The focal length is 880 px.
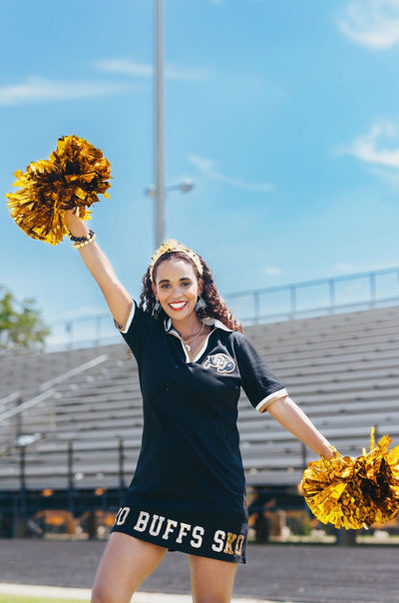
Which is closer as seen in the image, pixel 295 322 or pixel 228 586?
pixel 228 586

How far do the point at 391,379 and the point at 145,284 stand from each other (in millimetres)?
12053

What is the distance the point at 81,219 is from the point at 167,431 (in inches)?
34.2

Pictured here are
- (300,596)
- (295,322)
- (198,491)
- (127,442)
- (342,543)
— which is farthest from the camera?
(295,322)

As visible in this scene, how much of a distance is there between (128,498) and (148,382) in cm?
39

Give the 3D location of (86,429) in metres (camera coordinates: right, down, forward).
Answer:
(-2.18, 2.47, 17.02)

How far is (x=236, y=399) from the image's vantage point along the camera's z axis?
308cm

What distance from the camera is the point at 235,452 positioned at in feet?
9.94

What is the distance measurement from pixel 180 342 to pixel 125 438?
1241cm

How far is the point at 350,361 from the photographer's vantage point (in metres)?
16.5

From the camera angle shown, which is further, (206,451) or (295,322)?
(295,322)

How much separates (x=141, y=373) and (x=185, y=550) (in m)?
0.63

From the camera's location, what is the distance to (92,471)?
14.7 m

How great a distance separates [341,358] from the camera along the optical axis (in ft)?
55.0

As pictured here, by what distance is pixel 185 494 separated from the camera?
2.92 meters

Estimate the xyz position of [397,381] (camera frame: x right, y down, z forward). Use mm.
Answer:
(3282, 1331, 14664)

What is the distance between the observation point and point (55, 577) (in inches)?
327

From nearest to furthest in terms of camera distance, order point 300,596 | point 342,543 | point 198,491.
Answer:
1. point 198,491
2. point 300,596
3. point 342,543

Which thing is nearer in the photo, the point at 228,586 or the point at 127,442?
the point at 228,586

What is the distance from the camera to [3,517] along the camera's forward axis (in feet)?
49.4

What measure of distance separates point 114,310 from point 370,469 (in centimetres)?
106

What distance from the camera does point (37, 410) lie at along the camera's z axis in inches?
754

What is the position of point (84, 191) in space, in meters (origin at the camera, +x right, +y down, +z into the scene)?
(-0.42, -0.40, 3.25)
